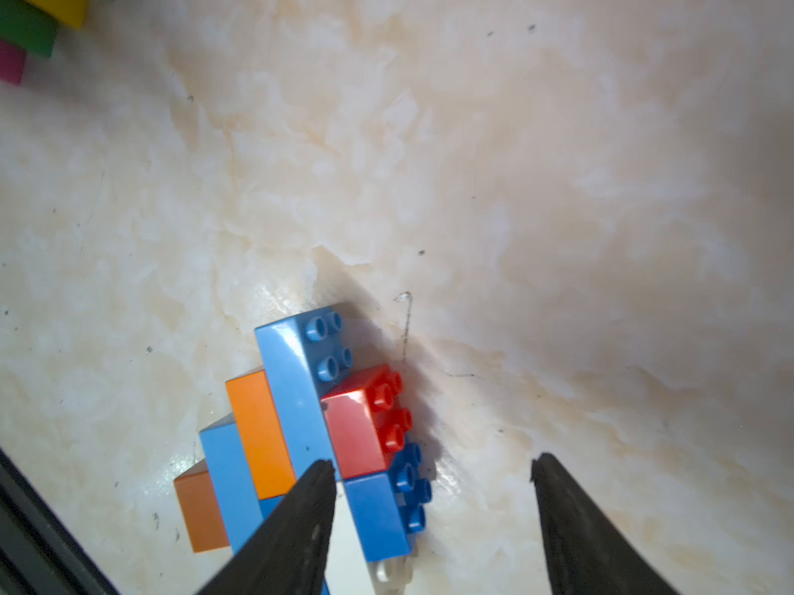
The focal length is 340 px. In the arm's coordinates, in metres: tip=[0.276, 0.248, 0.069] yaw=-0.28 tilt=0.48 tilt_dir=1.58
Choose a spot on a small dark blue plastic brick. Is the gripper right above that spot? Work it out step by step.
Small dark blue plastic brick: at (387, 495)
Spot straight below the gripper: (457, 407)
Offset right in the image: about -0.025 m
Offset up in the image: about -0.025 m
Image right, in the arm's axes = (cos(yaw), sin(yaw)) = (cos(-0.28), sin(-0.28)) = (0.961, -0.276)
Image up, in the arm's axes = (-sin(yaw), cos(yaw)) = (0.276, 0.961)
Move = offset right * image right + offset up * image up = -0.025 * (0.961, -0.276) + (-0.025) * (0.276, 0.961) = (-0.031, -0.017) m
Target = tip + move = (0.276, 0.248) + (-0.031, -0.017) = (0.245, 0.231) m
Distance to move = sqrt((-0.031)^2 + (-0.017)^2) = 0.035 m
Lined up (within 0.02 m)? 0.035 >= 0.02, so no
